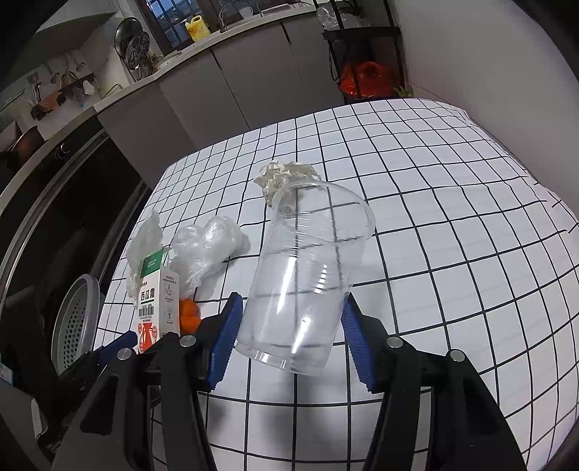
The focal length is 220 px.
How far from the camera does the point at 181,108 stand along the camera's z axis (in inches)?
37.14

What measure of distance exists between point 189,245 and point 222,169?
8.41 inches

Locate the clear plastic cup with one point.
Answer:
(307, 278)

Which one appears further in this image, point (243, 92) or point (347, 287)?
point (243, 92)

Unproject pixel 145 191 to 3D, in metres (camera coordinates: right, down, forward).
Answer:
(-0.603, -0.232, 0.759)

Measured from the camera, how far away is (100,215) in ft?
1.752

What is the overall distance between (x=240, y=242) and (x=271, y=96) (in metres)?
1.034

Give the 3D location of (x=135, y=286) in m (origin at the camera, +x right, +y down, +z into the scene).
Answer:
(-0.165, 0.041, 0.192)

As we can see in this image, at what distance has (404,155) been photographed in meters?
0.253

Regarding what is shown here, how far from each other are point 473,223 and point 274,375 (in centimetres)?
23.1

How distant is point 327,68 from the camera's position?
801 mm

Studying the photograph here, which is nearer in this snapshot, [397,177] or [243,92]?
[397,177]

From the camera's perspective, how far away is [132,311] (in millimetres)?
243

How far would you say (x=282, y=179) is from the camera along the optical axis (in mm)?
233

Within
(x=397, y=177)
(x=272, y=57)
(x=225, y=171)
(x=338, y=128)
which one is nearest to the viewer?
(x=397, y=177)

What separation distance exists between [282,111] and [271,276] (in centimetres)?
114.8

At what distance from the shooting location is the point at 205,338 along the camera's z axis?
0.077 m

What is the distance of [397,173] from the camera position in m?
0.237
